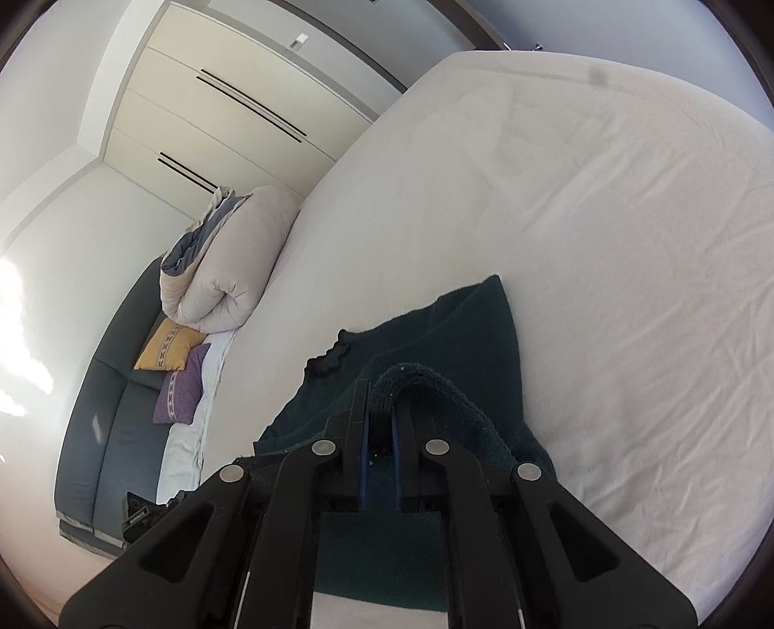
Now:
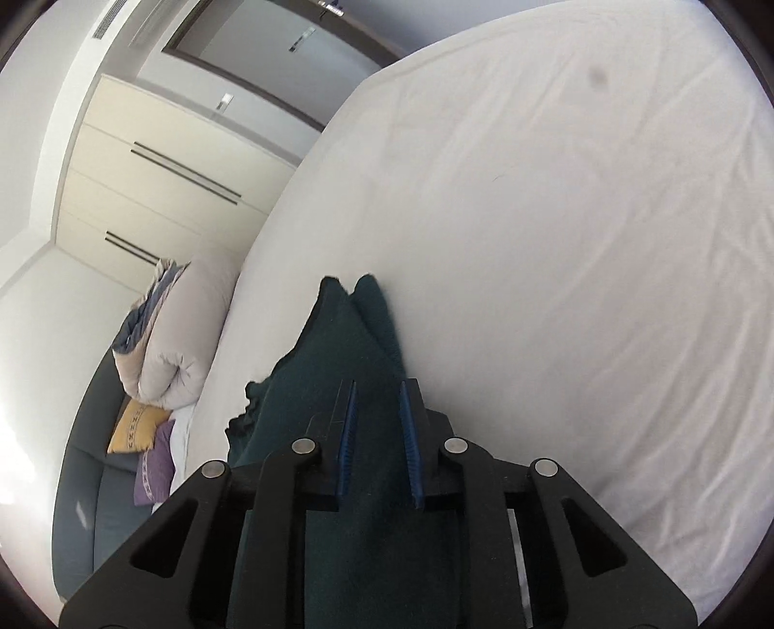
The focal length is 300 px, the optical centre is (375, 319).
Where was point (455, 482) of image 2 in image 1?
on the gripper
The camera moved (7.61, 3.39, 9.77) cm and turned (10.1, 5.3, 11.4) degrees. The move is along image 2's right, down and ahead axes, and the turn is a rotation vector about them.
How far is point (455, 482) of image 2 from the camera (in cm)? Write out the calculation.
Same point in image 1: it moves with the camera, so can't triangulate
Depth ≈ 6.8 cm
